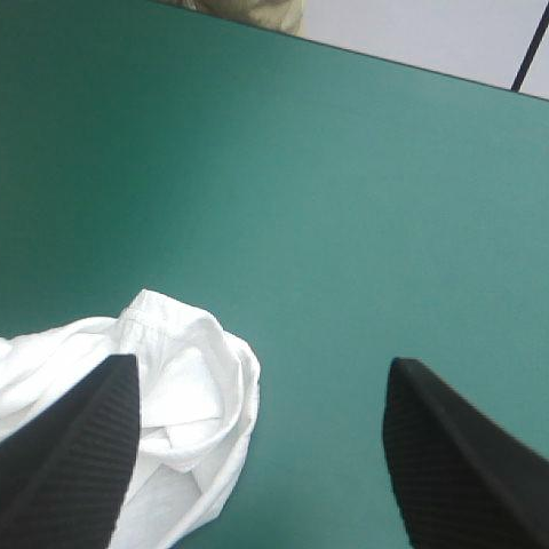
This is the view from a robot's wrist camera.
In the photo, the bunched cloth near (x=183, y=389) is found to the left of the gripper.
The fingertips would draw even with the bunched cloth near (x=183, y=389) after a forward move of 15 centimetres.
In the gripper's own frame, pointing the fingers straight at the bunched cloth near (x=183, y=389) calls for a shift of 4 centimetres left and 10 centimetres down.
